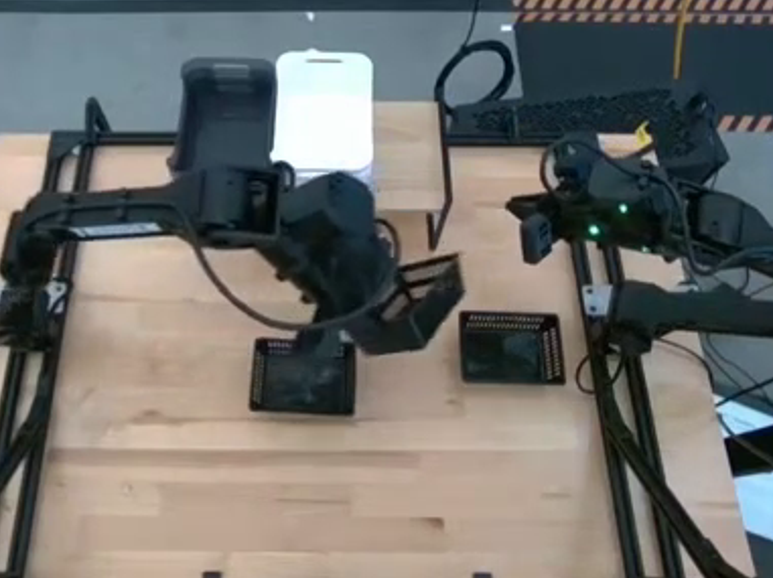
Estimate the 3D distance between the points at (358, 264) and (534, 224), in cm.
24.3
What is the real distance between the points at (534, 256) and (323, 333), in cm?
28.8
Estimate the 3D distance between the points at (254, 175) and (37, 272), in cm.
25.7
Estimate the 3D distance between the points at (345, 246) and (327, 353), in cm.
11.2
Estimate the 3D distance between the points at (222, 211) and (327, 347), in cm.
17.0
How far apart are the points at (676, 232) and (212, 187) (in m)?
0.488
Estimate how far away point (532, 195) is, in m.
0.854
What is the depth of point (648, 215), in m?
0.683
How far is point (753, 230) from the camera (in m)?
0.676
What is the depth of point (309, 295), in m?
0.685
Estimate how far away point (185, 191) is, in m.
0.606
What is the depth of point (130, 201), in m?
0.622
